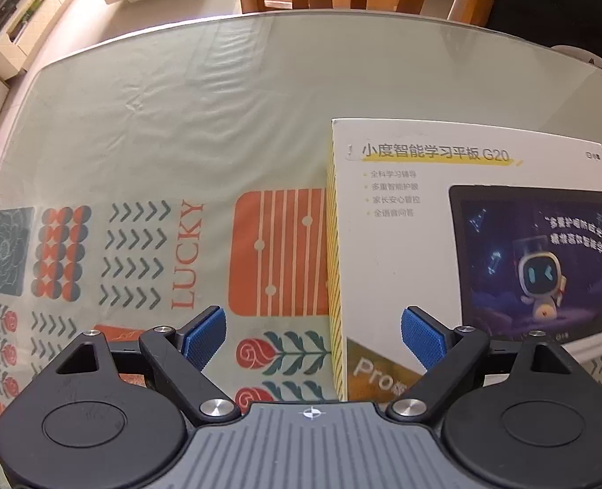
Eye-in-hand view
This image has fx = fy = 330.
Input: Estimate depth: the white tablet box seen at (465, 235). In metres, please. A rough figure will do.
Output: ~0.18 m
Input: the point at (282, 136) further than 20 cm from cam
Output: Yes
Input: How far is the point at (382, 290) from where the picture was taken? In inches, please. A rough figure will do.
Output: ~7 in
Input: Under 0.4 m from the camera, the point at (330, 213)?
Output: Yes
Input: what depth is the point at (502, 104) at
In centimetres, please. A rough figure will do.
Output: ~29 cm
